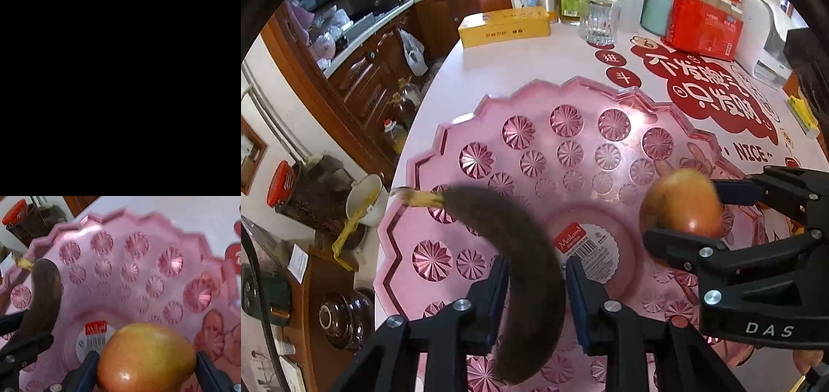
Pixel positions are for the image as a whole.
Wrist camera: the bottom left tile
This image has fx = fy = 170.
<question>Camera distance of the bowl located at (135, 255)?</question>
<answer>Approx. 18.3 cm</answer>
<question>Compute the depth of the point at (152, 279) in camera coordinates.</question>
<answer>Approx. 17.4 cm</answer>
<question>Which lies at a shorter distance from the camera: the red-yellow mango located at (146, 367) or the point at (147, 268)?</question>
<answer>The red-yellow mango located at (146, 367)</answer>
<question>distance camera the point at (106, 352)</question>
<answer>Approx. 9.8 cm</answer>
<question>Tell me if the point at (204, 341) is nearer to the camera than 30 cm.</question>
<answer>Yes</answer>
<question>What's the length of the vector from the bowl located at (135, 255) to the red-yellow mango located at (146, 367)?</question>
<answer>Approx. 12.8 cm</answer>
